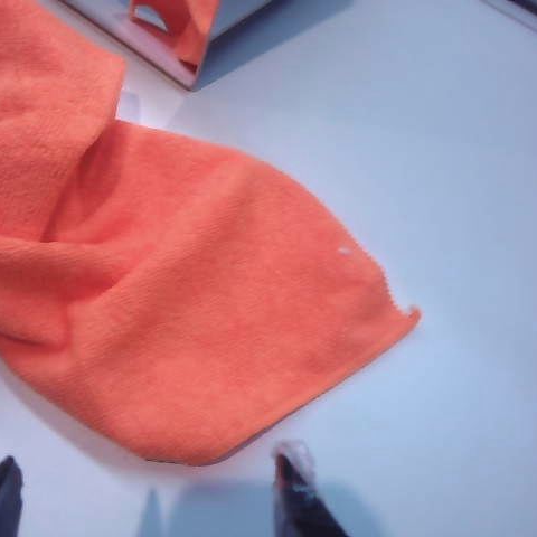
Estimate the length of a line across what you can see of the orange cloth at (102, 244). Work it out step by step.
True size ~ 14.1 cm
Edges: (14, 370), (180, 135)
Size in pixels = sqrt((180 - 14)**2 + (370 - 135)**2) = 288 px
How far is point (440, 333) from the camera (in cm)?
25.0
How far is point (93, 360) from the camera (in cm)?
20.2
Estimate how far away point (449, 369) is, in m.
0.242
